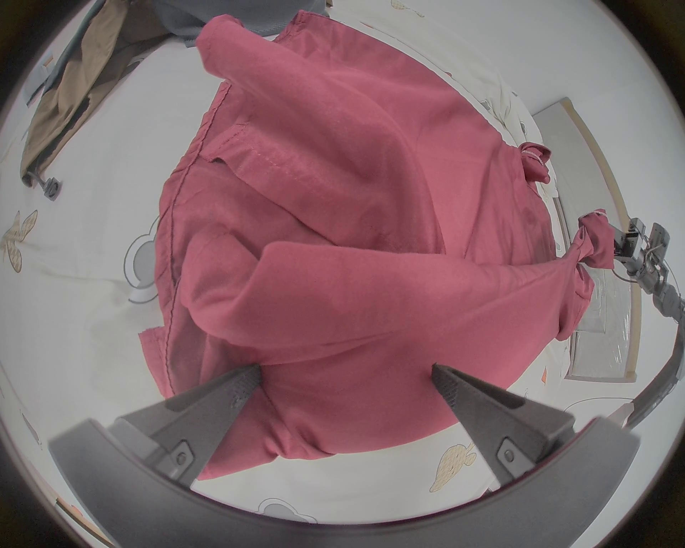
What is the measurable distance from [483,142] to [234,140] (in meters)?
0.246

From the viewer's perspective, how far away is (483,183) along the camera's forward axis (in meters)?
0.142

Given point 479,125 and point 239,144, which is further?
point 479,125

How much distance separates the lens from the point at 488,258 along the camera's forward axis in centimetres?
13.3

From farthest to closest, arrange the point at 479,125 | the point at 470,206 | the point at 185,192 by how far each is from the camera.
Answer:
the point at 479,125, the point at 470,206, the point at 185,192

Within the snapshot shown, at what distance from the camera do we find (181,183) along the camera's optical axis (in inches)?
2.46

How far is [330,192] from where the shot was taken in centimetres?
8.7

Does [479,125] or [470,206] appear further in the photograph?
[479,125]

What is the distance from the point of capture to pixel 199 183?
6.7 cm

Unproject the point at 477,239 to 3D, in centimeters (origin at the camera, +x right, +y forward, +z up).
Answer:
(11.0, 13.0, 2.9)

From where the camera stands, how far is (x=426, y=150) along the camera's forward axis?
0.123 meters

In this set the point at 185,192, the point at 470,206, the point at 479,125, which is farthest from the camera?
the point at 479,125

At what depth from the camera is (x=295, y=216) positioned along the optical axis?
0.082 m

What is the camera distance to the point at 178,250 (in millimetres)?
66

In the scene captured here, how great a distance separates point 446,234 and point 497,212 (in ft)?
0.339

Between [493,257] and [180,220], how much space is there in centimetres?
21.9

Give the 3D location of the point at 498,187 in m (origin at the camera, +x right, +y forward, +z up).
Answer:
(0.178, 0.159, 0.100)

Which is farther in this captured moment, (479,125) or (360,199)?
(479,125)

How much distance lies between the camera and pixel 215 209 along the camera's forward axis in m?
0.069

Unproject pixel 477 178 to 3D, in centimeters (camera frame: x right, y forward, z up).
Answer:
(12.5, 13.6, 8.9)

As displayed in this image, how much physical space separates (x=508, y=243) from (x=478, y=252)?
78 mm

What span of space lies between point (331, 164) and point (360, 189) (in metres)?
0.020

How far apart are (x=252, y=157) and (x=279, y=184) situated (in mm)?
22
